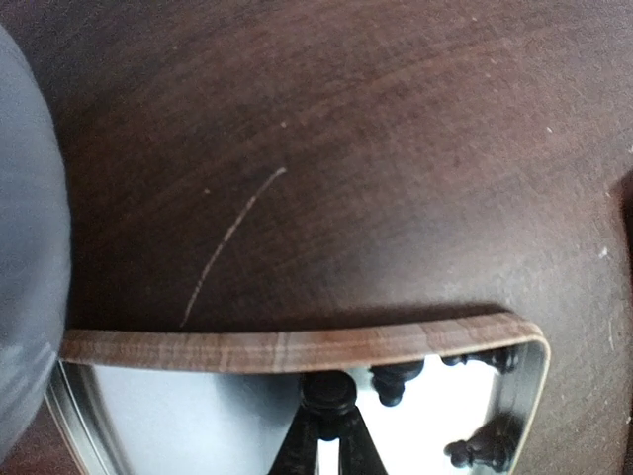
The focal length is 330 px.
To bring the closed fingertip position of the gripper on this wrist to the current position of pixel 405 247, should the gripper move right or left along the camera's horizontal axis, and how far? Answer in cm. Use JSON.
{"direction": "right", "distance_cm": 2.2}

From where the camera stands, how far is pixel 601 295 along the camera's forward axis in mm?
105

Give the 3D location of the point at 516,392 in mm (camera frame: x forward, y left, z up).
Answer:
(100, -70, -53)

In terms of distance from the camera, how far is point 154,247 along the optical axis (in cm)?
8.7

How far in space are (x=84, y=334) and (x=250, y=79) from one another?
0.305ft

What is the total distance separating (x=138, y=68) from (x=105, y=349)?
83 mm

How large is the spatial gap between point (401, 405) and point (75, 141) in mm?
135

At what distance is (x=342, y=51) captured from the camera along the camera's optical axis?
0.082 metres

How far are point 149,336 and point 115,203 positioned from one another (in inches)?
1.60

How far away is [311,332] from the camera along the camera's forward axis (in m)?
0.094

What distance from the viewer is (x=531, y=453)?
0.388ft

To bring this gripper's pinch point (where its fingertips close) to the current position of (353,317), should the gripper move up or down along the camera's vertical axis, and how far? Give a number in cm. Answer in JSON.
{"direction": "up", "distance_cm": 3.2}

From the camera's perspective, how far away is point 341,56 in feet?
0.270

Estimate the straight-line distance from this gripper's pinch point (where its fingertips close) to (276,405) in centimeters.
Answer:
1.8

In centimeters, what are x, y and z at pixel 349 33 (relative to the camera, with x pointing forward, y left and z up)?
(8.1, -0.7, 6.0)

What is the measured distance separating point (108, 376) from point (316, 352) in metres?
0.074

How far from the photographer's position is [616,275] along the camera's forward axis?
0.105m

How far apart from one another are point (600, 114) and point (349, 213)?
4.26 inches

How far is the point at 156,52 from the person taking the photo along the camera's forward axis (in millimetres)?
77

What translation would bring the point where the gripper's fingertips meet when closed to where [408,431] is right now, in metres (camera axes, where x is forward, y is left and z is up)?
(0.011, -0.029, -0.013)

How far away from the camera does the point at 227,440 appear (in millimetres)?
100

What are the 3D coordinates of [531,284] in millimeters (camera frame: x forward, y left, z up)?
(100, -71, -13)
